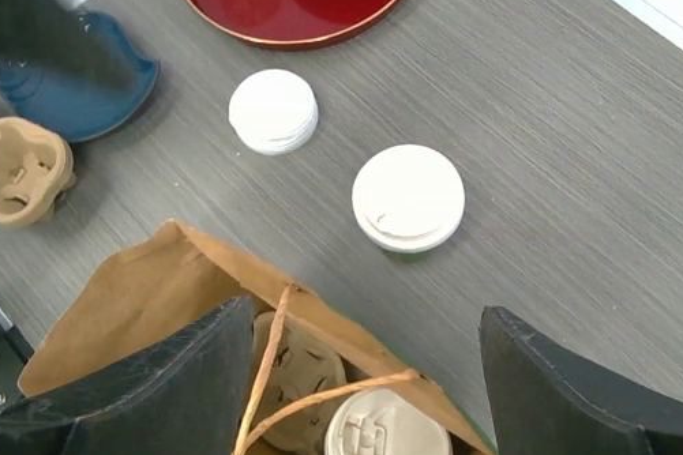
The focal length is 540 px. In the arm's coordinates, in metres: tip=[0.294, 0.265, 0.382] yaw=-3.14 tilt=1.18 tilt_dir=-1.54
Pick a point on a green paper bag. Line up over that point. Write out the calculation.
Green paper bag: at (112, 316)
Spot straight below the gripper: (385, 363)
Gap right in the picture ≈ -0.149 m
Gap up in the picture ≈ 0.025 m
Picture right, in the arm's axes = (cos(yaw), sin(yaw)) = (cos(-3.14), sin(-3.14)) = (-1.000, -0.002)
Picture up, in the arm's axes = (-sin(yaw), cos(yaw)) = (0.002, -1.000)
Move = gap right * picture right + gap up * picture up = -0.149 * (-1.000, -0.002) + 0.025 * (0.002, -1.000) = (0.149, -0.025) m
Target = tip + move = (0.294, 0.265) + (0.149, -0.025) = (0.443, 0.240) m
Length of the move = sqrt(0.149^2 + (-0.025)^2) = 0.151 m
Lined up to begin with (within 0.02 m)? 0.151 >= 0.02, so no
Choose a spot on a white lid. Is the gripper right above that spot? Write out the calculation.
White lid: at (387, 452)
Spot straight below the gripper: (385, 363)
Gap right in the picture ≈ -0.004 m
Gap up in the picture ≈ -0.047 m
Picture right, in the arm's axes = (cos(yaw), sin(yaw)) = (cos(-3.14), sin(-3.14)) = (-1.000, -0.002)
Picture up, in the arm's axes = (-sin(yaw), cos(yaw)) = (0.002, -1.000)
Move = gap right * picture right + gap up * picture up = -0.004 * (-1.000, -0.002) + (-0.047) * (0.002, -1.000) = (0.004, 0.047) m
Target = tip + move = (0.294, 0.265) + (0.004, 0.047) = (0.298, 0.312) m
Length of the move = sqrt(0.004^2 + 0.047^2) = 0.047 m
Lined up (within 0.02 m)? 0.047 >= 0.02, so no
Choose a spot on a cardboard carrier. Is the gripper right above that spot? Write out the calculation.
Cardboard carrier: at (292, 365)
Spot straight below the gripper: (385, 363)
Gap right in the picture ≈ -0.098 m
Gap up in the picture ≈ 0.022 m
Picture right, in the arm's axes = (cos(yaw), sin(yaw)) = (cos(-3.14), sin(-3.14)) = (-1.000, -0.002)
Picture up, in the arm's axes = (-sin(yaw), cos(yaw)) = (0.002, -1.000)
Move = gap right * picture right + gap up * picture up = -0.098 * (-1.000, -0.002) + 0.022 * (0.002, -1.000) = (0.098, -0.022) m
Target = tip + move = (0.294, 0.265) + (0.098, -0.022) = (0.392, 0.243) m
Length of the move = sqrt(0.098^2 + (-0.022)^2) = 0.100 m
Lined up (within 0.02 m)? 0.100 >= 0.02, so no
